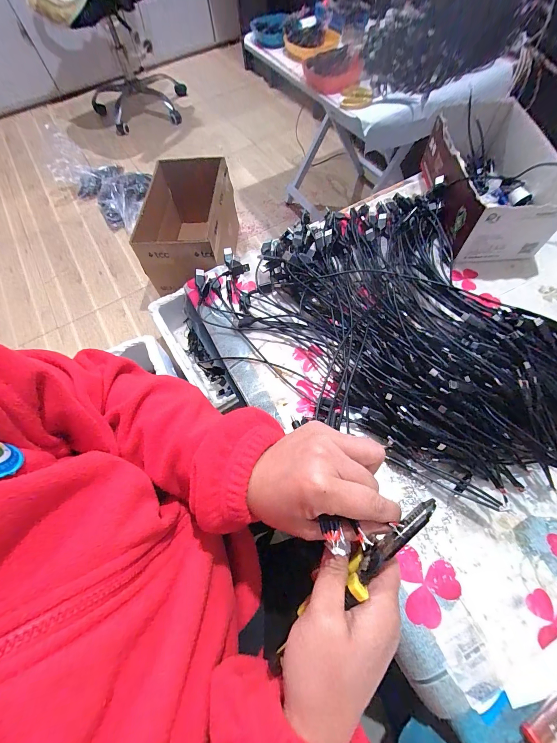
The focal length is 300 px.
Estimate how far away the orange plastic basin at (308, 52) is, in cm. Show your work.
Edges: (284, 48), (340, 40)
Actual span ~ 15.5 cm
Span in pixels = sqrt((340 - 284)**2 + (48 - 40)**2) = 57 px
Depth = focal length * actual span / span in pixels = 300 * 15.5 / 57 = 81.6 cm
